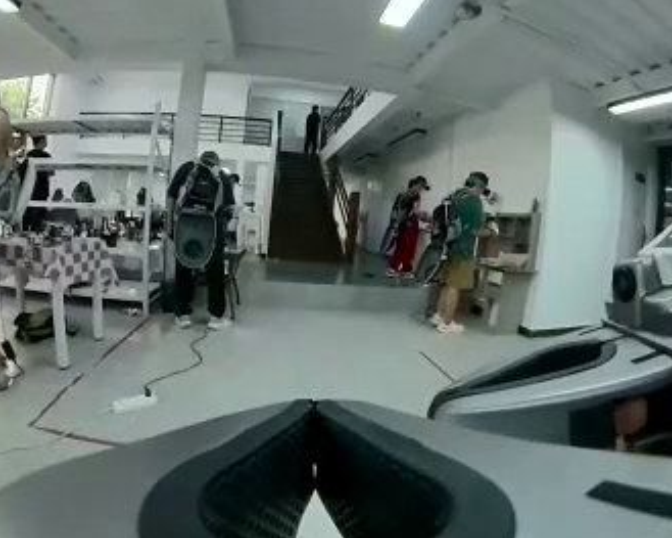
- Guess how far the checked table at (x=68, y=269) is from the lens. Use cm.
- Depth: 142.1 cm.
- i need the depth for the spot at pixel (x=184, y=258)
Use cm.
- It's about 216.9 cm away.
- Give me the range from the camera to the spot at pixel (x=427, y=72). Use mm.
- The camera is 2888 mm from the spot at pixel (x=427, y=72).
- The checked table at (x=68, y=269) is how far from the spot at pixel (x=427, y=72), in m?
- I'd say 3.615 m.
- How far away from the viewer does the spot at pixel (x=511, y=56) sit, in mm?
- The spot at pixel (x=511, y=56) sits about 2492 mm away.
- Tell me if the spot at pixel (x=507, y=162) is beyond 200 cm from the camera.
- Yes.
